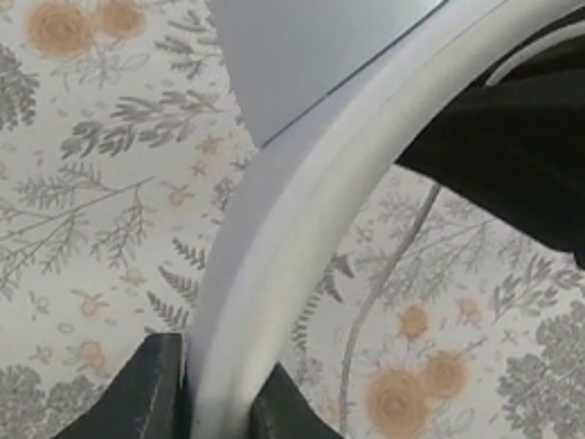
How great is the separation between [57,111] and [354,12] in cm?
44.7

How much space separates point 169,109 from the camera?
1.823 feet

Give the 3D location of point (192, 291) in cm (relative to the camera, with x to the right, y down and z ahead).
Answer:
(-6.0, 4.3, 52.5)

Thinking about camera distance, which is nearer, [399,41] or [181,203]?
[399,41]

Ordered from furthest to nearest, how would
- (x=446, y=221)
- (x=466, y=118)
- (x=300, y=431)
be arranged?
1. (x=446, y=221)
2. (x=466, y=118)
3. (x=300, y=431)

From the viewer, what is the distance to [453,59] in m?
0.104

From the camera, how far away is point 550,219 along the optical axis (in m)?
0.277

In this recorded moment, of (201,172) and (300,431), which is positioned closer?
(300,431)

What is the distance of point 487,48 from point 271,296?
1.53 inches

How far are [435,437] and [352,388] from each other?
6.4cm

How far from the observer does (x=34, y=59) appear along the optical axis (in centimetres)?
52.9

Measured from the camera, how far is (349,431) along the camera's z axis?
1.769 feet

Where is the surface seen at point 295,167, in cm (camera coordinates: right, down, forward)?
(0.0, -0.6, 10.8)

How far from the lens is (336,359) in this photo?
54.9 cm

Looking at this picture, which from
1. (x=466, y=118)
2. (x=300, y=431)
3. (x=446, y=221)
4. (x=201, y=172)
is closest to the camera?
(x=300, y=431)

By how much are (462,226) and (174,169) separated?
0.206m

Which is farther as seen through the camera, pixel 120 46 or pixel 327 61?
pixel 120 46

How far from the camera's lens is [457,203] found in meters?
0.622

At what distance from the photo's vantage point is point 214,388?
113 mm

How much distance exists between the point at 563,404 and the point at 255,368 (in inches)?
21.20

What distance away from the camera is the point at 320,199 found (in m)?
0.107

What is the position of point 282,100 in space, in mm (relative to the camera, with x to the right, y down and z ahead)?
(-1, -15, 116)

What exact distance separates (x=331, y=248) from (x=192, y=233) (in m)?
0.429
